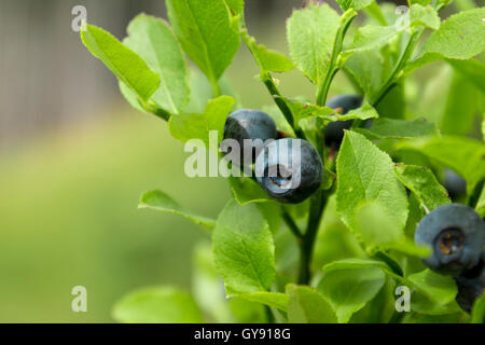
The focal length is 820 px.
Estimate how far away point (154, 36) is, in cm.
11.6
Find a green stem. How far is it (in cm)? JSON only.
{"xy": [269, 82], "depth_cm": 9.6}
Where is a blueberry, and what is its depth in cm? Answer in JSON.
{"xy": [289, 169], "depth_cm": 9.4}
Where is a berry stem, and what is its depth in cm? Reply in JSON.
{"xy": [335, 56], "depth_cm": 9.9}
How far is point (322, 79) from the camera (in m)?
0.099
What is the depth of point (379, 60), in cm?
11.1
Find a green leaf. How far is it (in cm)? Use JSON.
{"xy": [368, 180], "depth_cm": 9.5}
